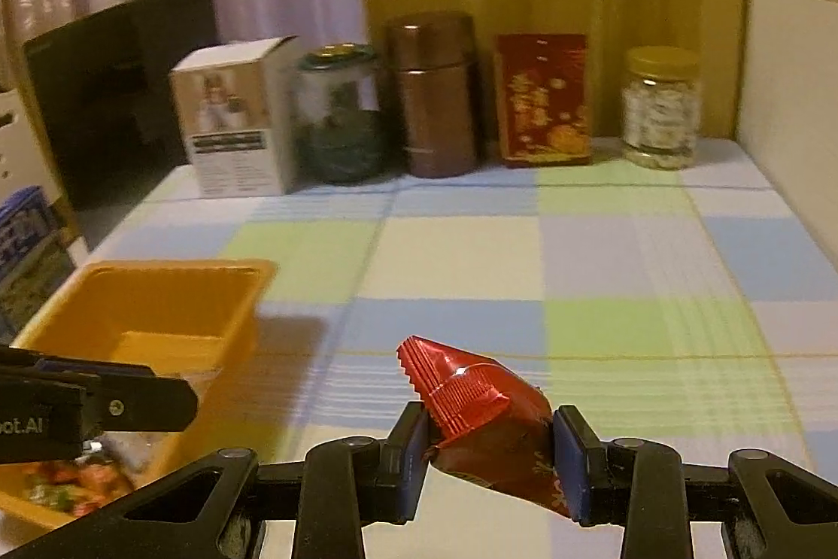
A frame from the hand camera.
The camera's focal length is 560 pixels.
The brown canister — how wide is it in reality in cm? Round it. Write numbers in words. Answer: Nine centimetres
From the brown canister at x=432, y=49, how far is the red snack packet at x=494, y=422 in cm? Round it. Write numbers in words. Answer: Fifty-seven centimetres
